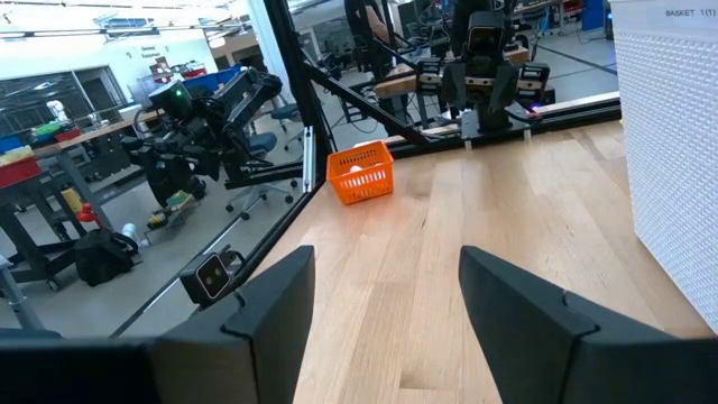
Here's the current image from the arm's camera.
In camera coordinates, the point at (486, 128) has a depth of 27.7 in.
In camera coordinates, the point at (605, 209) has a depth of 16.0 in.
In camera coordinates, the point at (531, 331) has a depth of 2.8 in.
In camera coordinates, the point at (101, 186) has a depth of 138.4 in.
